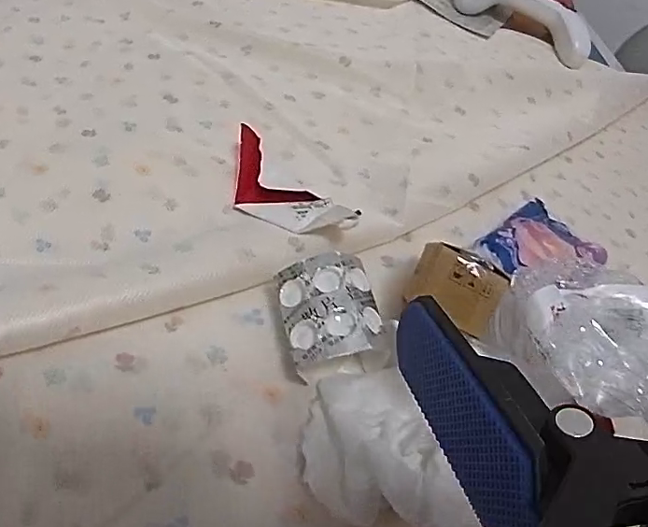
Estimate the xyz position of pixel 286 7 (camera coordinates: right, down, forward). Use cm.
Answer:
(-2.4, -19.8, 42.0)

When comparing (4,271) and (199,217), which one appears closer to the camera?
(4,271)

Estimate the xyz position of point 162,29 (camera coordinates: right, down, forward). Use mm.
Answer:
(-103, -154, 345)

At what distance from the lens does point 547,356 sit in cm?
17.6

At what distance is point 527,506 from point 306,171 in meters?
0.233

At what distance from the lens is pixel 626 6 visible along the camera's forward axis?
936 millimetres

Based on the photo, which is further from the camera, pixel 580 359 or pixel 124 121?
pixel 124 121

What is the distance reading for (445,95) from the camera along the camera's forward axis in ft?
1.233

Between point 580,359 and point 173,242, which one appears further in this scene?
point 173,242

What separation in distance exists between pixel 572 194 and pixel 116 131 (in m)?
0.288

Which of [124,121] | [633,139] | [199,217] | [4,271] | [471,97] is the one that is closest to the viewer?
[4,271]

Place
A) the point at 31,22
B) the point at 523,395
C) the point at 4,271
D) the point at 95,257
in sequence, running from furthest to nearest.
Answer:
1. the point at 31,22
2. the point at 95,257
3. the point at 4,271
4. the point at 523,395

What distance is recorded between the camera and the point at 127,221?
23.1 centimetres

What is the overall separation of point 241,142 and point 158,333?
0.346 ft

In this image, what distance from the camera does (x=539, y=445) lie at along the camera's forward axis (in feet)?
0.263

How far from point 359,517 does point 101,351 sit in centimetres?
10.6

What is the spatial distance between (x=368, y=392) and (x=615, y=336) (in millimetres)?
88

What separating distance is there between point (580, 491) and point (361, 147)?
265 mm

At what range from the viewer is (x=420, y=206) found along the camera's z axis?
0.288 metres

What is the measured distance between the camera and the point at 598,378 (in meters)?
0.173

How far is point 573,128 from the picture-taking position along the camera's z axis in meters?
0.391

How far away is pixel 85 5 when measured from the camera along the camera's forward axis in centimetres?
33.9

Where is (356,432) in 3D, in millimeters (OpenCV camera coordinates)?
(13, 58, 192)
